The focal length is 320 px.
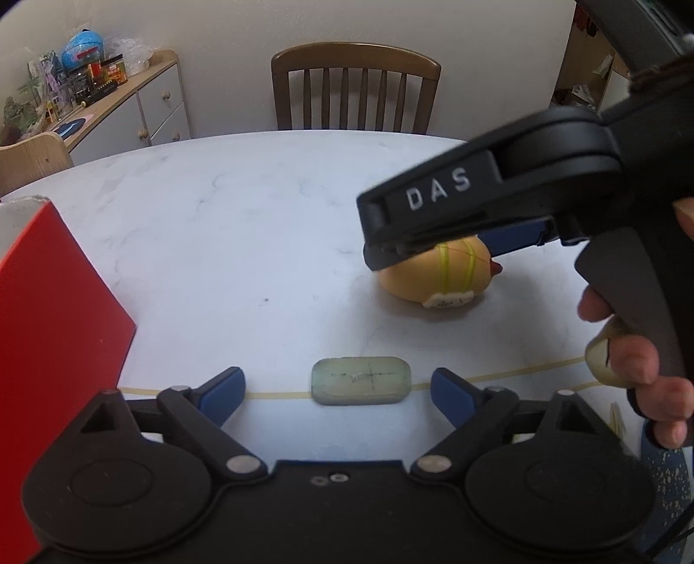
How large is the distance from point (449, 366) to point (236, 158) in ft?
0.88

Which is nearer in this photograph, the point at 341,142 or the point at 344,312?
the point at 344,312

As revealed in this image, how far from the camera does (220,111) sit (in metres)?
0.78

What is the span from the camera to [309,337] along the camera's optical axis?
0.578ft

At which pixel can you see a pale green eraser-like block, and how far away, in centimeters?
(361,381), 14.6 centimeters

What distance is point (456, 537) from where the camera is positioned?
1.49 inches

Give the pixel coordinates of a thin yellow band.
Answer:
(520, 370)

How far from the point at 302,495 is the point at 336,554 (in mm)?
15

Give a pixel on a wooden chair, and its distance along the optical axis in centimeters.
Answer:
[357, 55], 62.3 centimeters

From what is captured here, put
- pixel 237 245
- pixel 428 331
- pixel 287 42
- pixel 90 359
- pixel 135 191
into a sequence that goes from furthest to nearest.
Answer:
pixel 287 42 → pixel 135 191 → pixel 237 245 → pixel 428 331 → pixel 90 359

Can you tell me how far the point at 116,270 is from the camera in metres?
0.20

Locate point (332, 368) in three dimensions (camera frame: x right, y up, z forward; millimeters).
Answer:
(-4, -34, 149)

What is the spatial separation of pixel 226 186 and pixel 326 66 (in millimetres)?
599

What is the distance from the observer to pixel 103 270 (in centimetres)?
19.8

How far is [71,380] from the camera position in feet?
0.35

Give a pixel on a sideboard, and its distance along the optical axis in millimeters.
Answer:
(129,108), 448 millimeters

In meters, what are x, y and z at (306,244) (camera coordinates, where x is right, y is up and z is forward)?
(-0.024, 0.035, 0.220)

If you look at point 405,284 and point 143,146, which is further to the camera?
point 143,146

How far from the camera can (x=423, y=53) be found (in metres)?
0.69

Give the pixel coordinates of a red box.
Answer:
(52, 329)

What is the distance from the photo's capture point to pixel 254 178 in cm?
26.8

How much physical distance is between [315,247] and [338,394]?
0.11 m
